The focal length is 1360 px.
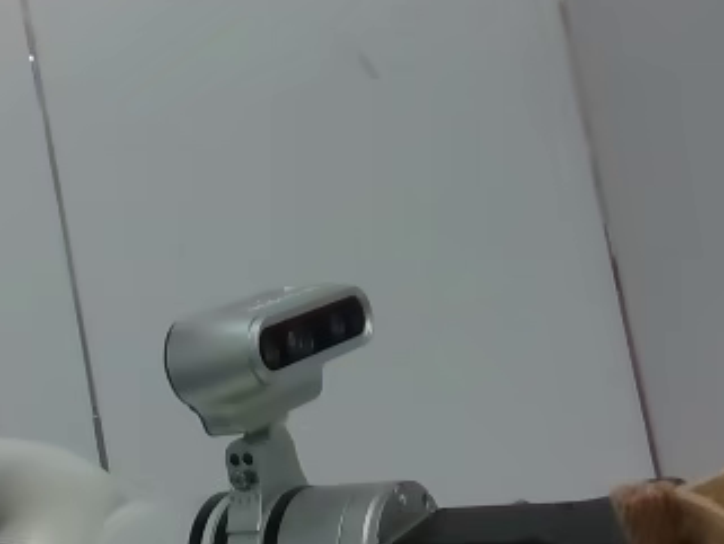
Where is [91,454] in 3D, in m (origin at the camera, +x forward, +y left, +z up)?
(0.895, 0.178, -0.121)

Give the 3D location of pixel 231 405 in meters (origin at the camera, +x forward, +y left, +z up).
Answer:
(0.541, 0.052, -0.053)

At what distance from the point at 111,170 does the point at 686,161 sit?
0.387 metres

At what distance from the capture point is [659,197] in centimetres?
97.3

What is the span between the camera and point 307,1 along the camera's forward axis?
3.156 ft

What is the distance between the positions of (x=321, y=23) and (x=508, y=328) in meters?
0.258

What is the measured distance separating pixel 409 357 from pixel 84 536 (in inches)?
16.97

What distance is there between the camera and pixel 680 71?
92.5 centimetres

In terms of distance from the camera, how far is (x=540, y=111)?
40.08 inches

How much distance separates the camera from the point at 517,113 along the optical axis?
1.012 m

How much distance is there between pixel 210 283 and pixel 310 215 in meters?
0.086

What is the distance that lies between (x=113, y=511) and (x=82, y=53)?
0.418 meters

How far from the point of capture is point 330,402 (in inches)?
37.48

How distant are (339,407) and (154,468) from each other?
0.136 meters

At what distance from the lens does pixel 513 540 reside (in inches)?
19.19

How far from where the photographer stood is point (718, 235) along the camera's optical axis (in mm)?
924

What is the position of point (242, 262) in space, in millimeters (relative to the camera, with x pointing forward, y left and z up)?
(936, 82, 6)

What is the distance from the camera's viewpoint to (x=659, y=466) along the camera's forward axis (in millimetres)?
1035
